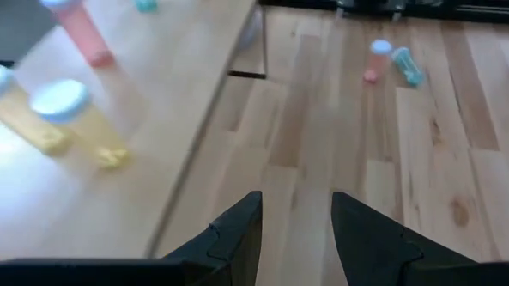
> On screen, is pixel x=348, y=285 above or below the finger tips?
In the image, pixel x=348, y=285 is below the finger tips.
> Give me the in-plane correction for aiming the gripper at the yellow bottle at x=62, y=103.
Move 4.9 inches left and 1.3 inches up.
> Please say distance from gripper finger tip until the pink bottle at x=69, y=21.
About 9.6 inches from the pink bottle at x=69, y=21.
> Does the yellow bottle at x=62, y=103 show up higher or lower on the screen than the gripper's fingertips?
The yellow bottle at x=62, y=103 is higher in the picture.
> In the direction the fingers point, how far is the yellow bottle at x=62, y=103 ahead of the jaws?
Something like 2.0 inches.
